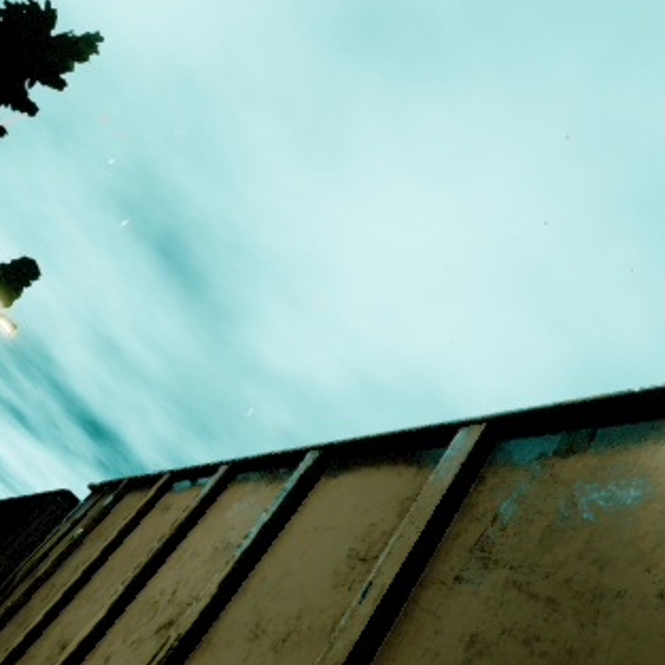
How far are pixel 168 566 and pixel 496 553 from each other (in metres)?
2.47

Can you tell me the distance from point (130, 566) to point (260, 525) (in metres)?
1.65

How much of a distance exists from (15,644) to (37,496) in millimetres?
6193

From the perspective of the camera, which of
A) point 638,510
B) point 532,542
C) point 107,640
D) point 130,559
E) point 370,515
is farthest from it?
point 130,559

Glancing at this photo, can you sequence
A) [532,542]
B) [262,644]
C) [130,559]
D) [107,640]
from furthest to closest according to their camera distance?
[130,559] > [107,640] > [262,644] > [532,542]

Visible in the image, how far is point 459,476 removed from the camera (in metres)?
2.54

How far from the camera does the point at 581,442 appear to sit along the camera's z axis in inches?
91.8

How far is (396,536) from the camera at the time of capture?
247cm

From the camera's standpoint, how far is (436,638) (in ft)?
6.78

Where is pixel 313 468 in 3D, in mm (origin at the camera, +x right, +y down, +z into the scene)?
(-117, 686, 3540)

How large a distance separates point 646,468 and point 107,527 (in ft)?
16.1

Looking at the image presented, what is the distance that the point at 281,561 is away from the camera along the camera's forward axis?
122 inches

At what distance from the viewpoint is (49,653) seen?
14.0ft

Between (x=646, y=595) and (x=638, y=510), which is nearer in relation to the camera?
(x=646, y=595)

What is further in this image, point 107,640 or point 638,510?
point 107,640

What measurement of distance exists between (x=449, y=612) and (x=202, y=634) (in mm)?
1395

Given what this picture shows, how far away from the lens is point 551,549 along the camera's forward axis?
6.70 ft

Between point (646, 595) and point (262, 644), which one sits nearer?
point (646, 595)

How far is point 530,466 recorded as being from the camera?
2.42 meters

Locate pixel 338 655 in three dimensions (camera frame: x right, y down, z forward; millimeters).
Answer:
(6, 977, 2163)

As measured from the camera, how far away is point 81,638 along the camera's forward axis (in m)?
3.83

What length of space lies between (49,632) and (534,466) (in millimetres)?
3759

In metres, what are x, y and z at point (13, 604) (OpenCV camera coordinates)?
(-2.69, 2.26, 5.64)
